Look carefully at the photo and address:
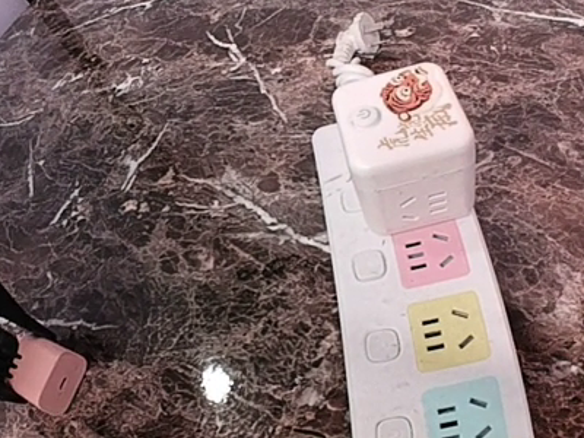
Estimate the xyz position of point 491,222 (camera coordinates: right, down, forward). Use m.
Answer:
(0.114, 0.001, 0.273)

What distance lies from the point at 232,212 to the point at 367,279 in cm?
12.1

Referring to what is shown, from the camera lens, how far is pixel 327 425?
236mm

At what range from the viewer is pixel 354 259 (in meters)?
0.249

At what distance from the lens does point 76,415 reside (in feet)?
0.906

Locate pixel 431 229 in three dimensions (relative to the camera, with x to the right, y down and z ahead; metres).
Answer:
(0.070, 0.005, 0.247)

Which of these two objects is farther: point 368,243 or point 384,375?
point 368,243

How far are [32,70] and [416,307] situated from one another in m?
0.557

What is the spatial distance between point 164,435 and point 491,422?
0.569 ft

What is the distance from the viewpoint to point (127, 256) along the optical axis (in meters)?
0.335

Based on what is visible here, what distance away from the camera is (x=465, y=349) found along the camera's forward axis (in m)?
0.209

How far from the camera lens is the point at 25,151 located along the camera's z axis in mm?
457

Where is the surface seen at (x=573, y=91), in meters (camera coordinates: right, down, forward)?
(0.196, -0.089, 0.304)

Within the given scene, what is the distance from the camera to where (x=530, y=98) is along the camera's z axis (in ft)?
1.021

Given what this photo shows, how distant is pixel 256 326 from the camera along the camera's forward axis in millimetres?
278

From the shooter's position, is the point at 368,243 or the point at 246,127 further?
the point at 246,127

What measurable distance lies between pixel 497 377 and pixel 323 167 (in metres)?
0.151

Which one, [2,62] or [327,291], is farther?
[2,62]

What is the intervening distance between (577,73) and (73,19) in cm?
60.1

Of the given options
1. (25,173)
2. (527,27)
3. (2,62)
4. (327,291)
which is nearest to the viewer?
(327,291)

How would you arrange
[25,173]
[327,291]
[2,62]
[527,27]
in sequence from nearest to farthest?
[327,291]
[527,27]
[25,173]
[2,62]

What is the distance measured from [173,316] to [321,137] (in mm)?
142

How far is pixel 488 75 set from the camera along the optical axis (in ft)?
1.093
